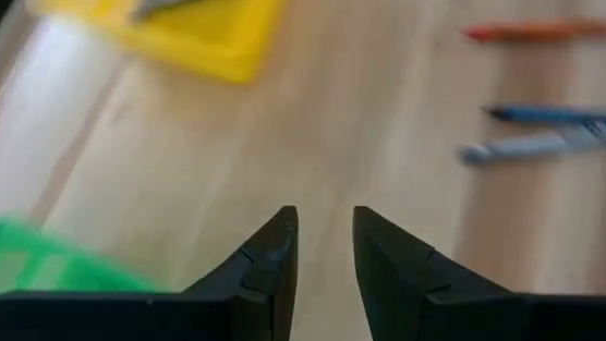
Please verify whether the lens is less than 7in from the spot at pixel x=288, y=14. no
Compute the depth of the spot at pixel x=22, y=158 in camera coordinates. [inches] 8.3in
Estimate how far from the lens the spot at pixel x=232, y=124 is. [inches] 8.4in
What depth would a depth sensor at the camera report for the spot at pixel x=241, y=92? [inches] 8.5in
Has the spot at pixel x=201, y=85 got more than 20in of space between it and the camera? no
